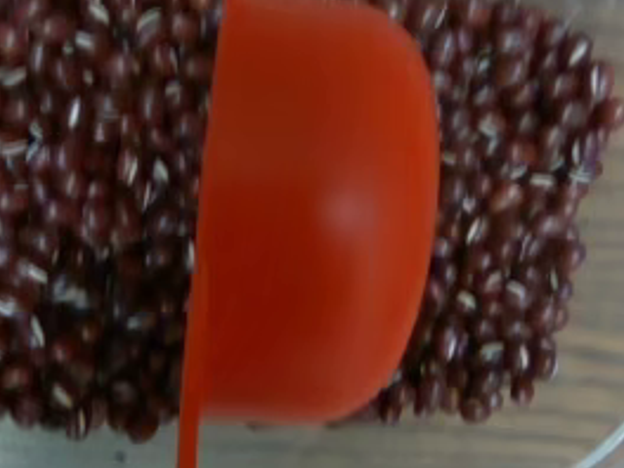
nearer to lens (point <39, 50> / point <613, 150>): point <39, 50>
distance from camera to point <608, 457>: 9.3 in
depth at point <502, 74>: 6.4 in
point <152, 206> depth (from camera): 5.8 in
